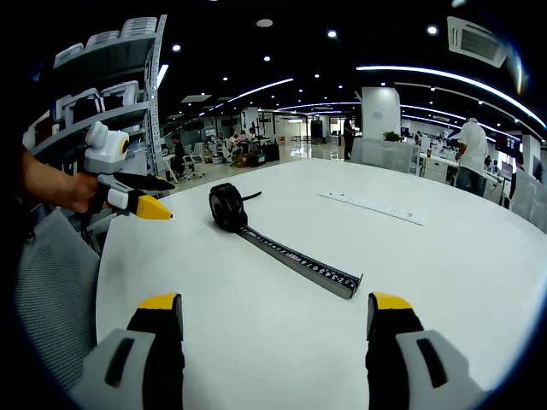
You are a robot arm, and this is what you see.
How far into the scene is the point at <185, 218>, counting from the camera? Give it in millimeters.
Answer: 413
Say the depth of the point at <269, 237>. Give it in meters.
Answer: 0.323
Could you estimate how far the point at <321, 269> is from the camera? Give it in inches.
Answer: 8.7
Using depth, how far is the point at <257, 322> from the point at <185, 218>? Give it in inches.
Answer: 13.4
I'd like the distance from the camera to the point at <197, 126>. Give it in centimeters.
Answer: 525.7
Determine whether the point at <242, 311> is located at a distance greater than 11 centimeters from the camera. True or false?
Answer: true
